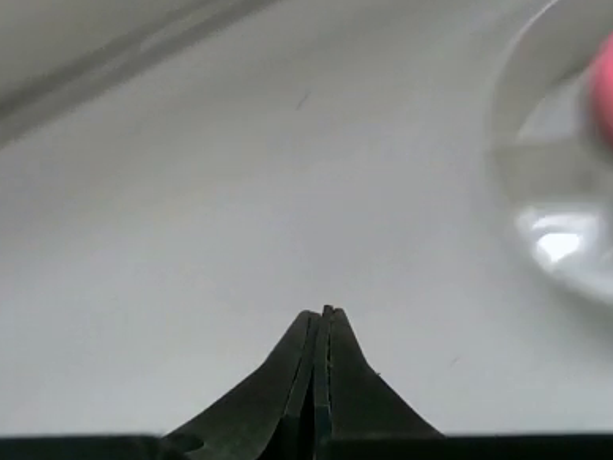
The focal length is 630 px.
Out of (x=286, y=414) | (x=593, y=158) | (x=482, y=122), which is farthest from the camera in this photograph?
(x=482, y=122)

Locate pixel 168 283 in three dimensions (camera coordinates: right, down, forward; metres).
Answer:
(-0.100, 0.039, 0.463)

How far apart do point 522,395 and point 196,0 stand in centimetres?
39.1

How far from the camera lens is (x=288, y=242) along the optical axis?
0.42m

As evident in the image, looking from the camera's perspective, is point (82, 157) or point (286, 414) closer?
point (286, 414)

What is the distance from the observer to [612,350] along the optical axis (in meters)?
0.31

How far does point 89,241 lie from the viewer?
51.1 cm

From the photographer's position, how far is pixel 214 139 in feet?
1.54

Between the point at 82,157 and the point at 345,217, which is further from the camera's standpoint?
the point at 82,157

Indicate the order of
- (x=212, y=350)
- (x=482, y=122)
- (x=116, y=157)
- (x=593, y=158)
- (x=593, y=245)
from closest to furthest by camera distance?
(x=593, y=158)
(x=593, y=245)
(x=482, y=122)
(x=212, y=350)
(x=116, y=157)

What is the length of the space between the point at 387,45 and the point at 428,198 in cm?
11.2

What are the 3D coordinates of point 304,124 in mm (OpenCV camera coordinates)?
(-1, -73, 434)

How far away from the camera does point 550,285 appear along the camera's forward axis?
335mm

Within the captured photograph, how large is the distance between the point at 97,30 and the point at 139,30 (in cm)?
4.1

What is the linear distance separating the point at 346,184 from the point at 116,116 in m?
0.23

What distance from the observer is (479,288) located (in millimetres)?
354

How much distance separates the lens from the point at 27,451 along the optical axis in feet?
0.11

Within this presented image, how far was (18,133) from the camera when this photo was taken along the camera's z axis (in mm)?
584

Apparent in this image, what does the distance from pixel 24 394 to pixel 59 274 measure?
100mm

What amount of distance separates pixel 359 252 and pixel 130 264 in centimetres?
19.0

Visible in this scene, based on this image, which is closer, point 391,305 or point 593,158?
point 593,158

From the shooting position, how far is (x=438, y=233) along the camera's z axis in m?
0.37

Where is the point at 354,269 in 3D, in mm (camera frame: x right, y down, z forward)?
(31, 25, 394)
